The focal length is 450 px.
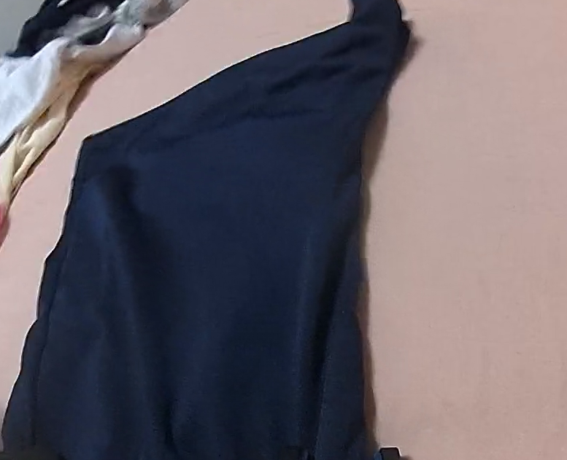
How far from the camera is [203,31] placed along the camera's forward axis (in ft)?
1.289

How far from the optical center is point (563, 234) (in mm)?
123

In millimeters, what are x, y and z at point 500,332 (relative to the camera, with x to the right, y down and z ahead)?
(61, 27, 114)

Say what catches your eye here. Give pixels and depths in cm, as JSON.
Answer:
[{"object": "shorts", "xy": [211, 275], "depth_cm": 16.6}]

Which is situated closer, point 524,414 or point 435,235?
point 524,414

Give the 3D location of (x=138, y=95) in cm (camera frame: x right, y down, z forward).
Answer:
(-12.4, -12.0, 36.3)

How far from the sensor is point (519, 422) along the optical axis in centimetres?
9.7

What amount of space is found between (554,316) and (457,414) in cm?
4.0

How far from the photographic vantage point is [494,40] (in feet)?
0.654

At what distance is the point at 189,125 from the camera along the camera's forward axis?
242 millimetres

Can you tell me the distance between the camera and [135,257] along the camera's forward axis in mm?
186

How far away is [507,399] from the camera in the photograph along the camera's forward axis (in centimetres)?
10.2

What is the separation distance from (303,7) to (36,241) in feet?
0.847

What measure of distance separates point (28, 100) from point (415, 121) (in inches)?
15.93

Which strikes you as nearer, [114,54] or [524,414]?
[524,414]

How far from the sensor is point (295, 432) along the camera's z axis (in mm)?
117

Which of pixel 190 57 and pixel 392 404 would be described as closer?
pixel 392 404

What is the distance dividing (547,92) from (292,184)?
0.372ft
